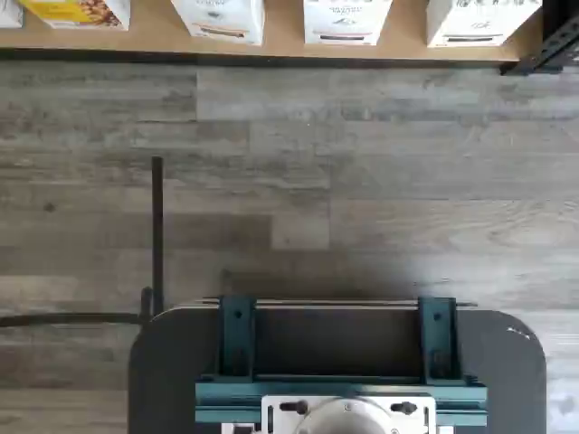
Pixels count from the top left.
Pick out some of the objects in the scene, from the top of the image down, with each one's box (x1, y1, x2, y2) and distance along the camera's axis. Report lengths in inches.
- wooden shelf: [0, 0, 542, 61], 36.5 in
- white bag: [304, 0, 392, 45], 32.0 in
- white bag: [427, 0, 542, 47], 31.3 in

